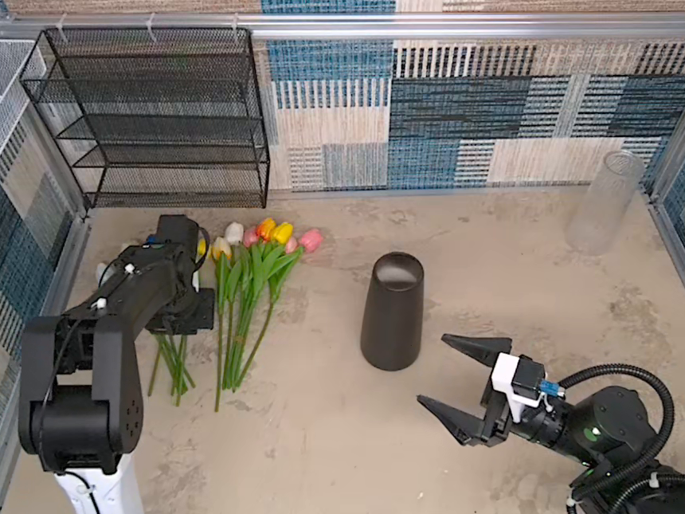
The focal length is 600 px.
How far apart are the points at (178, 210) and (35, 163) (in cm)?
26.9
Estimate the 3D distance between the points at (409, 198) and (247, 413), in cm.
57.1
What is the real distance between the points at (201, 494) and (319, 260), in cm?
45.8
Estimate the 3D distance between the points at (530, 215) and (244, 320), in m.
0.602
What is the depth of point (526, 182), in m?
1.286
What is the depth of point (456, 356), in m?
0.746
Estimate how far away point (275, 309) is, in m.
1.057
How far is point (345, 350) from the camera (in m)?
0.998
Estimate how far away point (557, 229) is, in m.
1.190
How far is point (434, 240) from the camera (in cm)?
117.4
